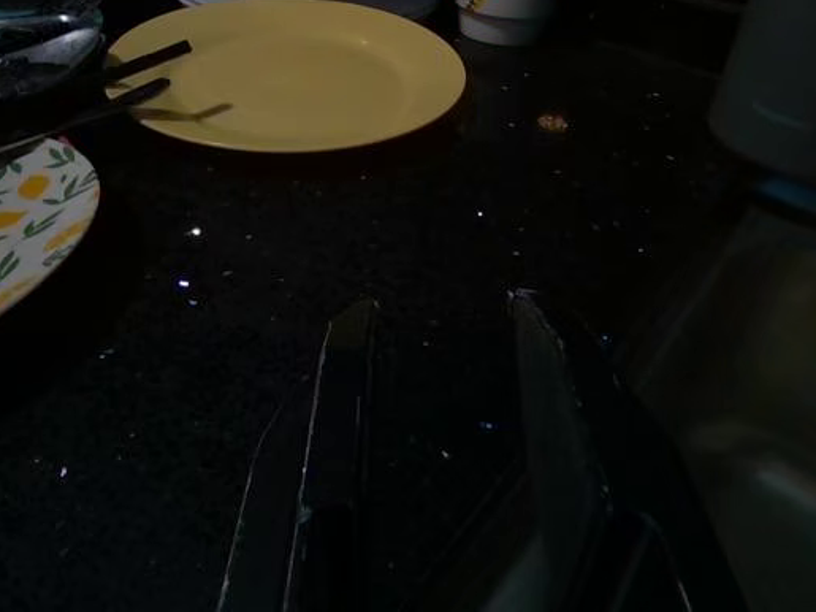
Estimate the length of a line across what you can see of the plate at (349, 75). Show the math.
Physical span ≈ 19.1 cm
Edge pixels: (141, 75), (465, 75)
Span in the image = 465 - 141 = 324 px
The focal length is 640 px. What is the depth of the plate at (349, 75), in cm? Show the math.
Distance from the camera = focal length · physical span / span in the image = 640 · 19.1 / 324 = 37.7 cm
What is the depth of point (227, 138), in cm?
30.8
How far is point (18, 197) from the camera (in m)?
0.259
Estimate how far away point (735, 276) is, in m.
0.345
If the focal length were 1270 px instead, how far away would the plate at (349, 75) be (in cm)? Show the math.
Distance from the camera = focal length · physical span / span in the image = 1270 · 19.1 / 324 = 74.9 cm
